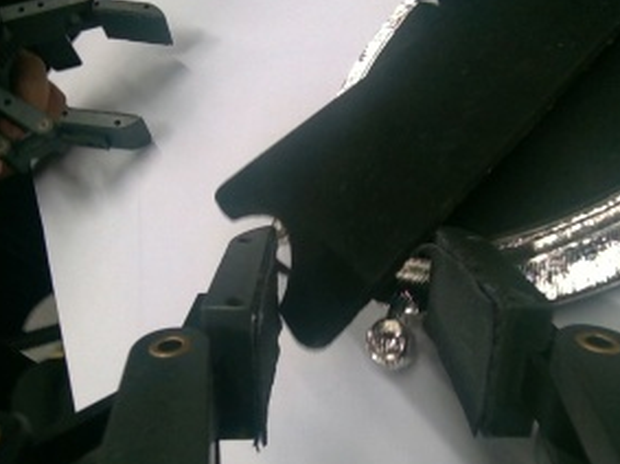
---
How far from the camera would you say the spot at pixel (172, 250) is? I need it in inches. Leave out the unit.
7.6
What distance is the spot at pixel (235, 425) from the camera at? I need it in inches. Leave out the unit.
2.8
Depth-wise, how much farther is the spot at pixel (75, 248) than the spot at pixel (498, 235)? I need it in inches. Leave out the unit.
5.8
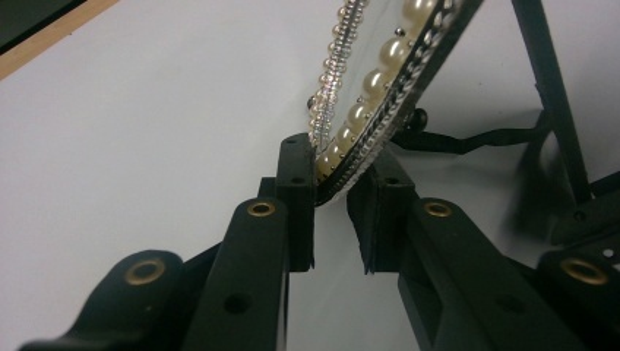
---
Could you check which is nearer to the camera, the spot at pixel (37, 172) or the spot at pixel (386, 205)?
spot at pixel (386, 205)
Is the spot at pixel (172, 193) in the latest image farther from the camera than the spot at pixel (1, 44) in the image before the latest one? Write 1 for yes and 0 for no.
0
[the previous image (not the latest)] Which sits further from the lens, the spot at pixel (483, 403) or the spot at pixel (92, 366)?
spot at pixel (92, 366)
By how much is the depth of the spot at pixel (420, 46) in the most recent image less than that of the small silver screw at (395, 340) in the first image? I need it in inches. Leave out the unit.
1.6
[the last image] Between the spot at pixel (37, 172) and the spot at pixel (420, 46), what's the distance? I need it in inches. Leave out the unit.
9.3
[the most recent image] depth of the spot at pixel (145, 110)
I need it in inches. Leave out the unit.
8.4
